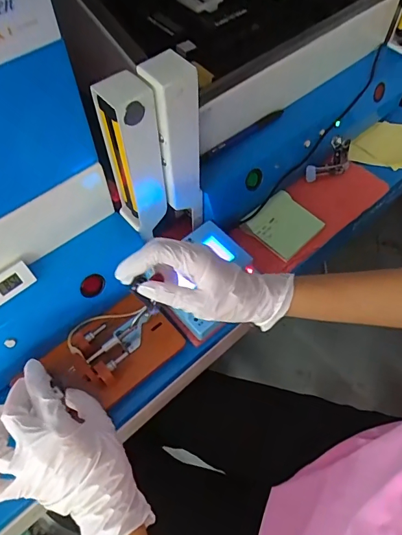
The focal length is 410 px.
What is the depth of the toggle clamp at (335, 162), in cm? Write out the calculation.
Edge pixels: (349, 139), (308, 183)
True size ≈ 8.1 cm
Apparent size = √((349 − 308)² + (183 − 139)²) = 60 px
Depth = focal length × true size / apparent size = 410 × 8.1 / 60 = 55.4 cm
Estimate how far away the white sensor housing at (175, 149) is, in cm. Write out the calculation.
Edge pixels: (161, 52), (201, 222)
True size ≈ 17.4 cm
Apparent size = √((201 − 161)² + (222 − 52)²) = 175 px
Depth = focal length × true size / apparent size = 410 × 17.4 / 175 = 40.8 cm
